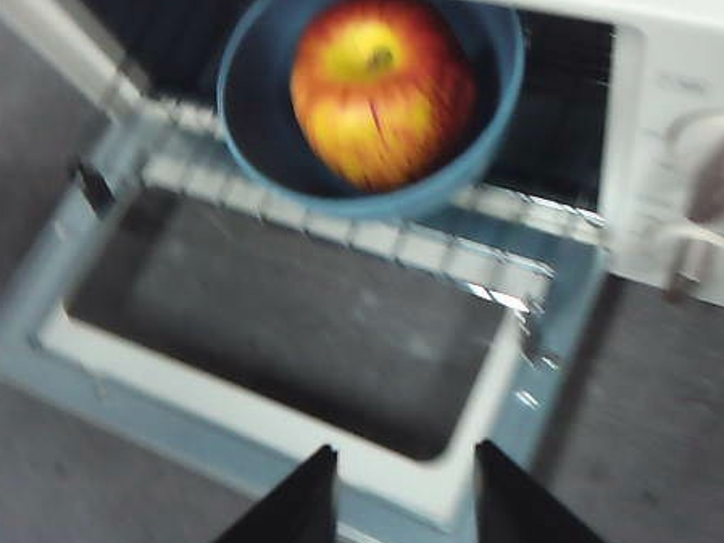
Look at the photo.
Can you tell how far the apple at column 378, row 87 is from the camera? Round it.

11 inches

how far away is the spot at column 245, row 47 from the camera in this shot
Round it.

12 inches

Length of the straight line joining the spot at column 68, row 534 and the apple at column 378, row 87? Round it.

11 inches

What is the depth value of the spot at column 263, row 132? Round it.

12 inches

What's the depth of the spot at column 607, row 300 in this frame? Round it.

14 inches

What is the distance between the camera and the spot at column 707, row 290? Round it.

12 inches

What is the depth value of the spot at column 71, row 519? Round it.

15 inches

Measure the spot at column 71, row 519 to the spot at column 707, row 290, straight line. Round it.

13 inches

